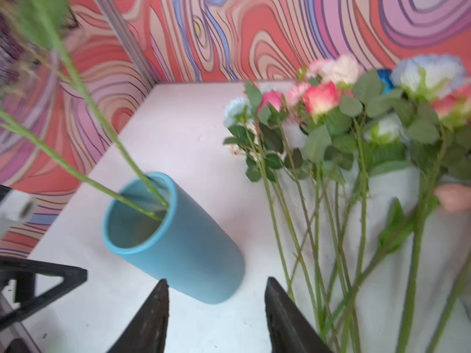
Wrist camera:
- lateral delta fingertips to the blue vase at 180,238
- Left by 1.2 in
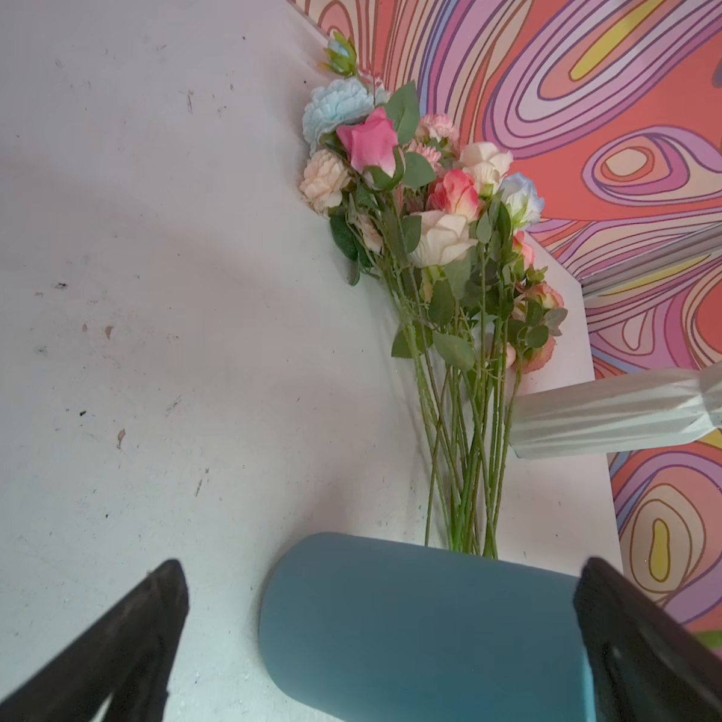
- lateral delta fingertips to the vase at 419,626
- Right by 0.7 in
